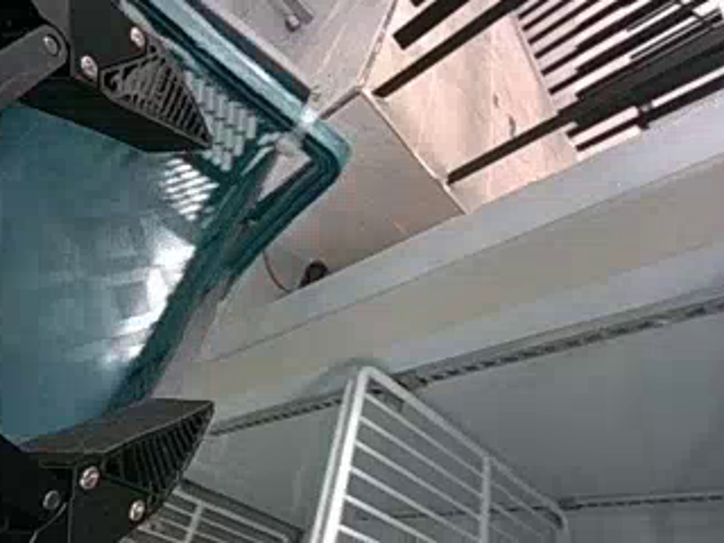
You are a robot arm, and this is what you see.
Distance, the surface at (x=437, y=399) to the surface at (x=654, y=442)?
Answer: About 17.4 centimeters.
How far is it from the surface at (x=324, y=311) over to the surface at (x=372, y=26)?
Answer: It comes to 111.1 centimeters.
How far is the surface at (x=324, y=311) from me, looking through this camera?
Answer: Depth: 35.1 centimeters.
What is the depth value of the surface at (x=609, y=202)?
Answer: About 22.8 centimeters.
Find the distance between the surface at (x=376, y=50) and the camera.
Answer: Somewhere near 114.1 centimeters.
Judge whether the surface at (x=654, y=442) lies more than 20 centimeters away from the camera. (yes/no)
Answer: yes
